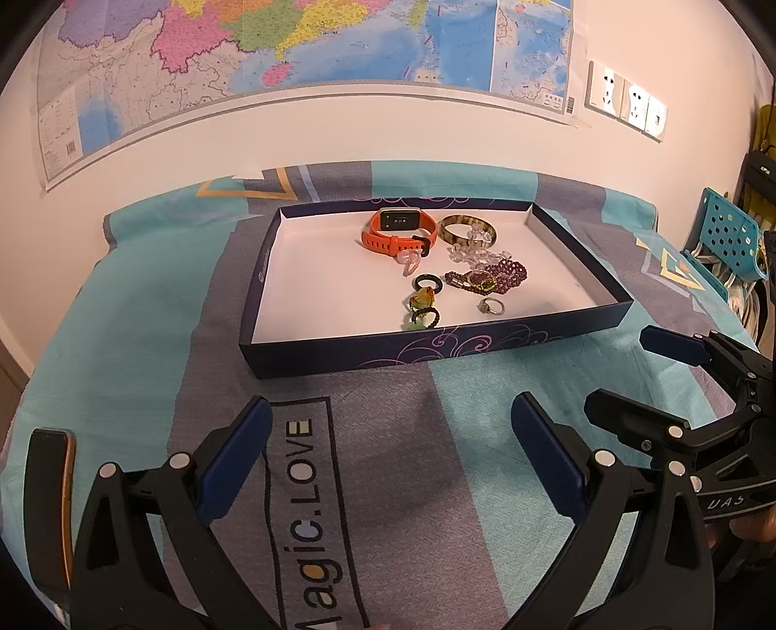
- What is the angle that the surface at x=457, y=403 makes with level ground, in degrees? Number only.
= 0
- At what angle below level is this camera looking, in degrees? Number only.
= 45
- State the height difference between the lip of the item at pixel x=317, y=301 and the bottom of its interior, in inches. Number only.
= 1.1
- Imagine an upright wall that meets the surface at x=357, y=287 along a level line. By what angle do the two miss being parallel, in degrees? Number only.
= 90
